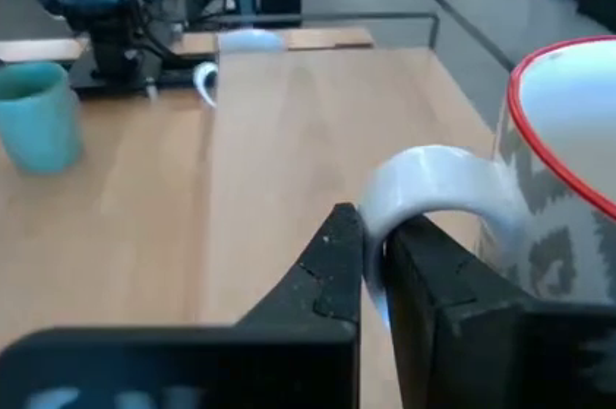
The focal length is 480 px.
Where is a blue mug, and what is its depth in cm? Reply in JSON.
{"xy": [37, 108], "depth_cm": 47.1}
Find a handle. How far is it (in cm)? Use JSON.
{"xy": [433, 178], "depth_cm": 9.3}
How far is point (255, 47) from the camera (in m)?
0.56
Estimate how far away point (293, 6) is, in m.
2.86
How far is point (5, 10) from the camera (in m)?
3.15
